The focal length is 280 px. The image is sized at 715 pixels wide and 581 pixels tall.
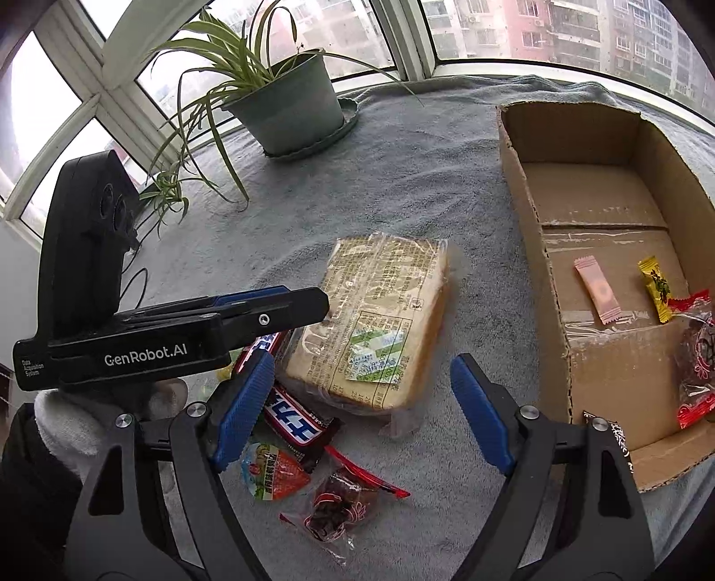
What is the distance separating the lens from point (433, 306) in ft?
0.48

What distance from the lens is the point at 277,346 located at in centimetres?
17.6

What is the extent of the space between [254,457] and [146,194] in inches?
17.00

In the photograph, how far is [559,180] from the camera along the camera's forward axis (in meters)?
0.18

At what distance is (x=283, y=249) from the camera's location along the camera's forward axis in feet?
0.84

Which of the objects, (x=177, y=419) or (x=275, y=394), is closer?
(x=177, y=419)

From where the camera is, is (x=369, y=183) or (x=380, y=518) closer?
(x=380, y=518)

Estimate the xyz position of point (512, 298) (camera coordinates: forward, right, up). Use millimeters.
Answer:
(158, 99, -11)

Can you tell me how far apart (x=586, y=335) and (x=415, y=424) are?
119 mm

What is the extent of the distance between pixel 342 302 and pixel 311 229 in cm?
11.8

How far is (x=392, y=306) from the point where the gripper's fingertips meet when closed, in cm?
3.3

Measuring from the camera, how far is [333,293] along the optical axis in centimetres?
16.9

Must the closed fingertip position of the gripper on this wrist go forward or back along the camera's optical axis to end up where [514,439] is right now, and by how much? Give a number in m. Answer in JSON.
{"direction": "back", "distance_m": 0.070}

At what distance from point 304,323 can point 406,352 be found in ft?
0.18

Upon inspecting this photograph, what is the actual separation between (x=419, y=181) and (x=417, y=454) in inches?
8.52

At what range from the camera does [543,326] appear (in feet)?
0.40

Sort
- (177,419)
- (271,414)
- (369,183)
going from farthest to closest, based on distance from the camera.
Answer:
(369,183) → (271,414) → (177,419)

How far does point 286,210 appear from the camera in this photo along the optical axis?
28.3 cm

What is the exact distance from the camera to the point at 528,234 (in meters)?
0.14

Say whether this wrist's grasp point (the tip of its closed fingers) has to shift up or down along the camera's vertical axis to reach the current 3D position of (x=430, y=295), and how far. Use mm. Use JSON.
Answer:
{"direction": "up", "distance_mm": 30}

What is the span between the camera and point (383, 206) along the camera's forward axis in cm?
23.6

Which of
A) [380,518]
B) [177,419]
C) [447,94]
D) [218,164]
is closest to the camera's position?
[177,419]

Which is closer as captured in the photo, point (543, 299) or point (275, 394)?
point (543, 299)

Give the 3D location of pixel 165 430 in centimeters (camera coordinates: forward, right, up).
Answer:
(6.0, -6.0, -4.6)

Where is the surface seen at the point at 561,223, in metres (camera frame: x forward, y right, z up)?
(0.161, 0.151, 0.044)

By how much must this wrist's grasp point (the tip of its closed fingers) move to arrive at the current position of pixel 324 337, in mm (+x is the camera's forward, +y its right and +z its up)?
(26, -21, 5)

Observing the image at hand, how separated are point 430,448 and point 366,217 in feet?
0.61
